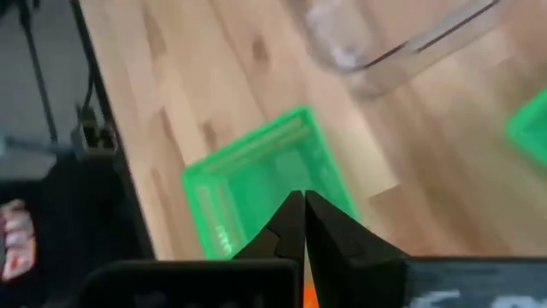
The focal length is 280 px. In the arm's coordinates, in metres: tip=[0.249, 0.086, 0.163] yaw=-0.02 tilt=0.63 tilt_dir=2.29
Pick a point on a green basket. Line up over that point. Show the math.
Green basket: at (255, 197)
Going straight down, the gripper lands at: (370, 190)
Gap right in the picture ~ -0.126 m
Gap up in the picture ~ -0.010 m
Picture right, in the arm's axes = (cos(yaw), sin(yaw)) = (cos(-0.02), sin(-0.02)) = (1.000, -0.020)
Picture up, in the arm's axes = (-sin(yaw), cos(yaw)) = (0.020, 1.000)
Move = gap right * picture right + gap up * picture up = -0.126 * (1.000, -0.020) + (-0.010) * (0.020, 1.000) = (-0.126, -0.007) m
Target = tip + move = (0.249, 0.086) + (-0.126, -0.007) = (0.123, 0.079) m
Distance to move = sqrt((-0.126)**2 + (-0.007)**2) = 0.126 m
Lined up already (within 0.02 m)? 0.126 >= 0.02, so no
